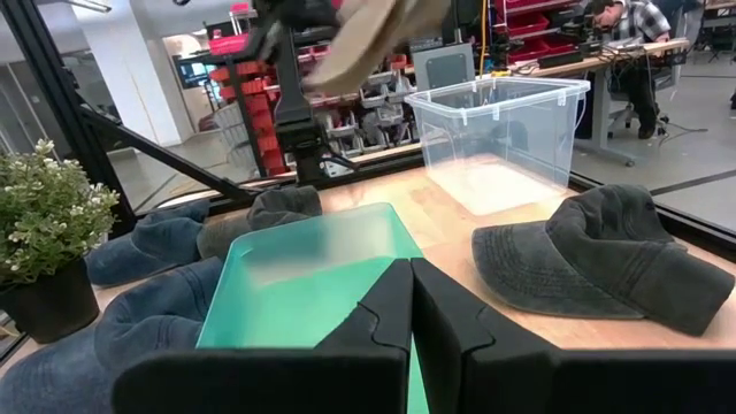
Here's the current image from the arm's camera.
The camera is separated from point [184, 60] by 13.8 feet.
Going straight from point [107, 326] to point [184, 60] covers 15.4 feet.
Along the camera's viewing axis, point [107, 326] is 1.0 feet out.
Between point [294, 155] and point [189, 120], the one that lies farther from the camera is point [189, 120].
